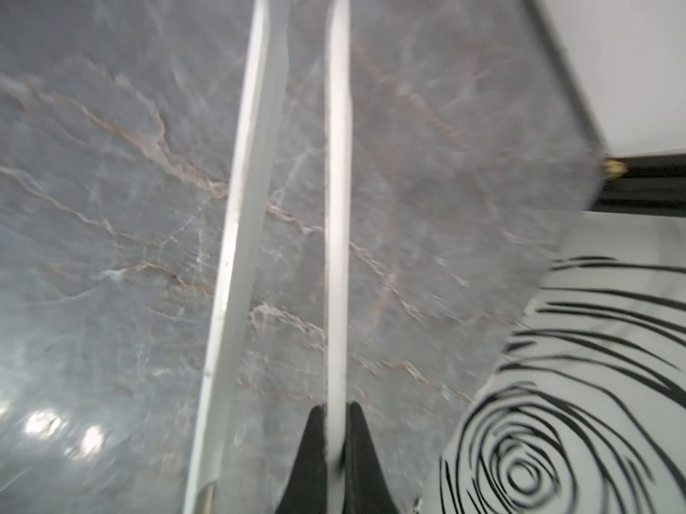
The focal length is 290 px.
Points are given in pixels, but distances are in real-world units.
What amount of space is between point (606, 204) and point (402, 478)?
251 millimetres

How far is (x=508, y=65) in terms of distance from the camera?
0.148 metres

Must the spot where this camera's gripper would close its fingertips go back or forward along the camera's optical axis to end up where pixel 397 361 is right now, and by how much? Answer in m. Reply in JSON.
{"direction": "forward", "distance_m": 0.061}

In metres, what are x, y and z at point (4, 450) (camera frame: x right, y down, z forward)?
(-0.113, 0.060, 0.092)

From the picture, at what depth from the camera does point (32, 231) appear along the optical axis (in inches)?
3.34

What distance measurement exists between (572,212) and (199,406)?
239 mm

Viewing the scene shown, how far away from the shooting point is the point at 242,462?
0.426ft

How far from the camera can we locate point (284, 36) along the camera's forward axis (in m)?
0.104

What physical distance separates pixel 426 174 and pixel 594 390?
0.185 meters

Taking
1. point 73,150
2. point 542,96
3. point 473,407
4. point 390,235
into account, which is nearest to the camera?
point 73,150

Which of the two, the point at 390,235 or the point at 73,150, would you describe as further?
the point at 390,235

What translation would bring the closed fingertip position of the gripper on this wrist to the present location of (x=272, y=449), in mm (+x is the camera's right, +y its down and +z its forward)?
(-31, 35, 40)

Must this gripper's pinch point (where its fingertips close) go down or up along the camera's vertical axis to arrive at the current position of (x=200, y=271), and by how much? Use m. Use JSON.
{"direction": "up", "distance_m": 0.045}

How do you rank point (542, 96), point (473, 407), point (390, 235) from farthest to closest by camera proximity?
point (473, 407), point (542, 96), point (390, 235)

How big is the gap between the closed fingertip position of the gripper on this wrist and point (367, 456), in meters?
0.027

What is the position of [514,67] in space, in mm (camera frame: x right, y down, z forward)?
(88, -91, 150)

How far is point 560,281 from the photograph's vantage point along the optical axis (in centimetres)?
24.9

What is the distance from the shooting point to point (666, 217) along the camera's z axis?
217 mm

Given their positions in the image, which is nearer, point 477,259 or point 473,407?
point 477,259

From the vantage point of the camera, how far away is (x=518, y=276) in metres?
0.185

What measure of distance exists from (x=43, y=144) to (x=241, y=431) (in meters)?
0.121

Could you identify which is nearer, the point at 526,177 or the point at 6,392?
the point at 6,392

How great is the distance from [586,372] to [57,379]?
291mm

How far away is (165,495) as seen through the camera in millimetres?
118

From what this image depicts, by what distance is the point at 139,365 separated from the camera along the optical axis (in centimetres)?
10.4

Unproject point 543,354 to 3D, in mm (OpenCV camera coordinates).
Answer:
(157, 71, 231)
